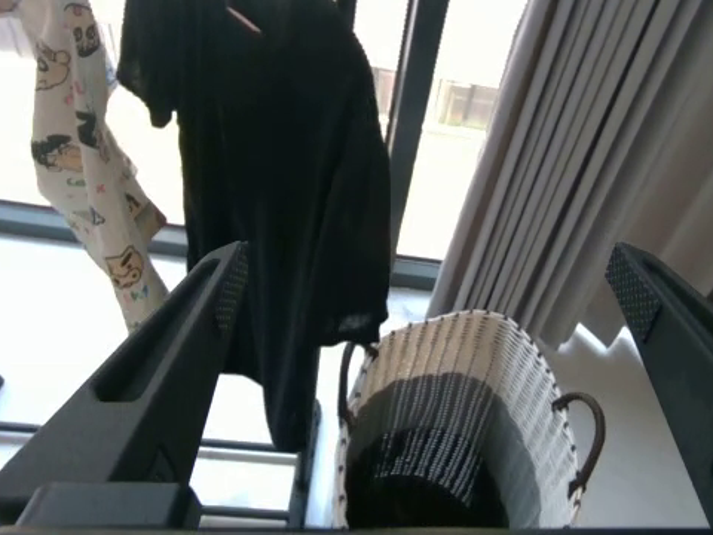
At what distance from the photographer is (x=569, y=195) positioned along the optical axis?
47.48 inches

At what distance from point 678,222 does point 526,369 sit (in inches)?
27.70

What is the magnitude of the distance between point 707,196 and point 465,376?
0.782 m

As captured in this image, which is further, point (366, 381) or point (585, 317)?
point (585, 317)

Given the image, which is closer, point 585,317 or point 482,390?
point 482,390

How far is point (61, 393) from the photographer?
1.181m

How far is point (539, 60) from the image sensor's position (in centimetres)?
98.5

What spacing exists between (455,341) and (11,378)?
104.9 centimetres

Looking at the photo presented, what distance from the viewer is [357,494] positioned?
105.6cm

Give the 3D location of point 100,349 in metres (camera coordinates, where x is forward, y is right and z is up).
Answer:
(1.261, -0.647, -0.209)

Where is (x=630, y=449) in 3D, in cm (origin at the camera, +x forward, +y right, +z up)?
(131.6, 77.7, -51.6)

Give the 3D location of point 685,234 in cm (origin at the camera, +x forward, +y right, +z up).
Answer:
(123.4, 88.1, 9.0)

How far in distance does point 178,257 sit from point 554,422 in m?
1.152

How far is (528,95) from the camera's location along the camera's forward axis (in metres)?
1.035

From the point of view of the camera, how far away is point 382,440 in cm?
106.1

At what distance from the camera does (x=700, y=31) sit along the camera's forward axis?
0.951 m

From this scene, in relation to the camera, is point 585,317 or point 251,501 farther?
point 585,317

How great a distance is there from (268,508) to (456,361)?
532 mm

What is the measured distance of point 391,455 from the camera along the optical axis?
1.092 m

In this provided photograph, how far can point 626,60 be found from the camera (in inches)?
37.74

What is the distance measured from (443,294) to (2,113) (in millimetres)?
1320
